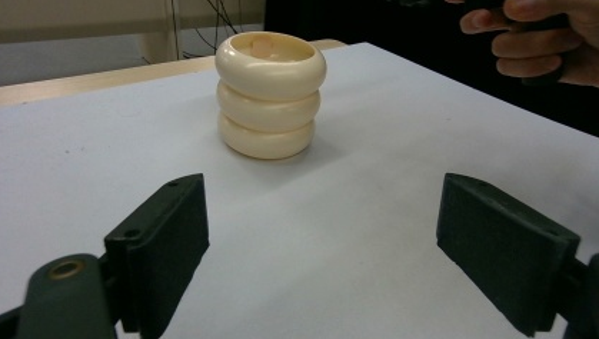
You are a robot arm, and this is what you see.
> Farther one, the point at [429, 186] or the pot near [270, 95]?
the point at [429, 186]
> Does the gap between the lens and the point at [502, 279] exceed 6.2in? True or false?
false
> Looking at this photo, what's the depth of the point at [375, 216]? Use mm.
278mm
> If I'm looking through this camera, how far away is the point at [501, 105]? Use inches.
20.2in
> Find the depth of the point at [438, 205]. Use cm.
30.2cm
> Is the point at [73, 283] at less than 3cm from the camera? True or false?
false
